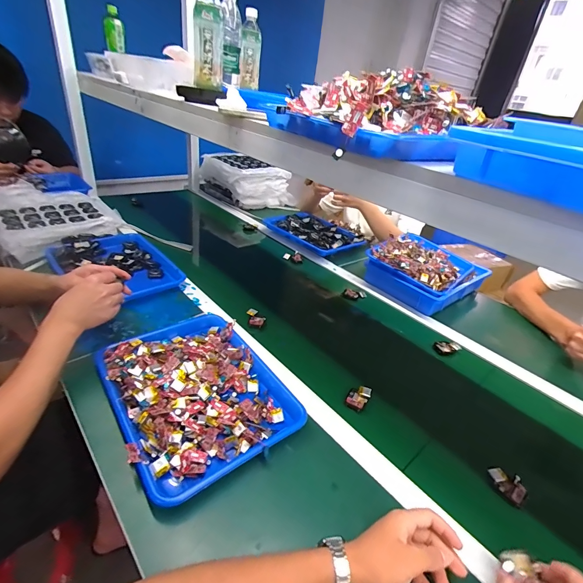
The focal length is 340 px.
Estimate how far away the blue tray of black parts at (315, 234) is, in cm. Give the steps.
Edge pixels: (263, 220), (367, 243)
True size ≈ 39.6 cm
Size in pixels = √((367 − 263)² + (243 − 220)²) = 107 px
Depth = focal length × true size / size in pixels = 340 × 39.6 / 107 = 125.8 cm
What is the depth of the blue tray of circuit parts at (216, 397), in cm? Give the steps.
Edge pixels: (145, 494), (296, 399)
True size ≈ 30.9 cm
Size in pixels = √((296 − 145)² + (494 − 399)²) = 178 px
Depth = focal length × true size / size in pixels = 340 × 30.9 / 178 = 59.0 cm
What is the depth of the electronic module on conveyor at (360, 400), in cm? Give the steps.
Edge pixels: (365, 386), (353, 410)
True size ≈ 4.9 cm
Size in pixels = √((365 − 353)² + (410 − 386)²) = 27 px
Depth = focal length × true size / size in pixels = 340 × 4.9 / 27 = 61.7 cm
